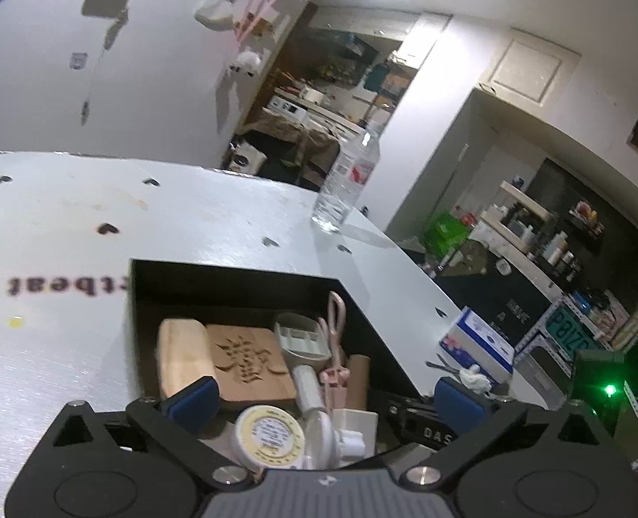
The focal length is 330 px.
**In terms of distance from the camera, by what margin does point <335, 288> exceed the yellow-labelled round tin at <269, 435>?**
Roughly 12.0 centimetres farther from the camera.

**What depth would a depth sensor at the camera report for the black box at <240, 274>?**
26.0 centimetres or so.

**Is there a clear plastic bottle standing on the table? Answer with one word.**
Yes

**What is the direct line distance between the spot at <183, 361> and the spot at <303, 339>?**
Close to 11.9 centimetres.

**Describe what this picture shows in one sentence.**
A black gripper is in front of an open black box of small items on a white table, with a clear plastic bottle on the table and cluttered shelves and cabinets in the room behind.

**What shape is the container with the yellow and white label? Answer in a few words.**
Round and flat

